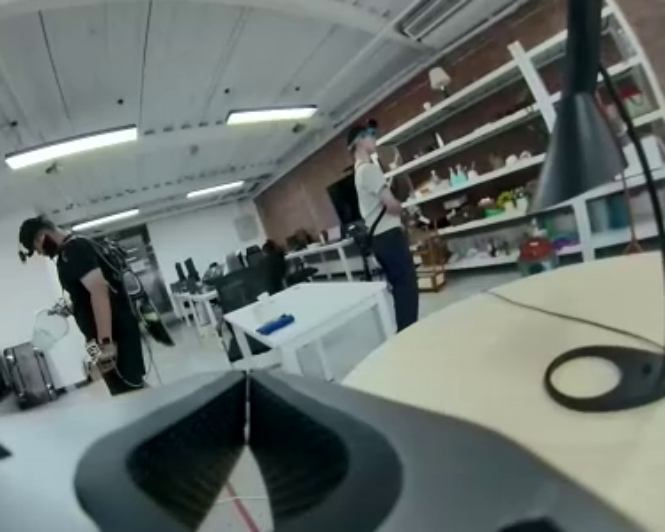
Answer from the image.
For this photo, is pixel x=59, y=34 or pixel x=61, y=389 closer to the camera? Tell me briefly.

Between pixel x=59, y=34 and pixel x=61, y=389, the lens is nearest to pixel x=59, y=34.

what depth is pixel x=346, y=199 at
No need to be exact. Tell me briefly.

The z-distance from the camera to pixel x=346, y=199 is 427 centimetres.

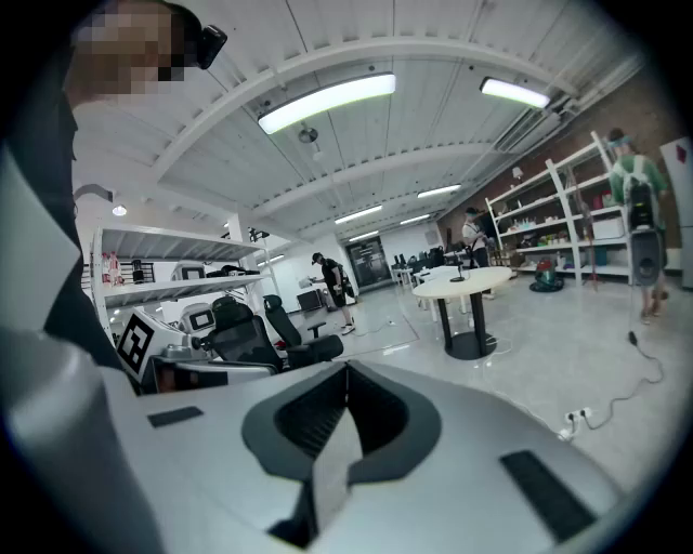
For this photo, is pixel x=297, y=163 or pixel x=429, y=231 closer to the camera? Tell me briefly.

Between pixel x=297, y=163 and pixel x=429, y=231, the lens is nearest to pixel x=297, y=163.

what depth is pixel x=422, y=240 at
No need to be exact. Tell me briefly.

The z-distance from the camera to pixel x=422, y=240 is 503 centimetres.

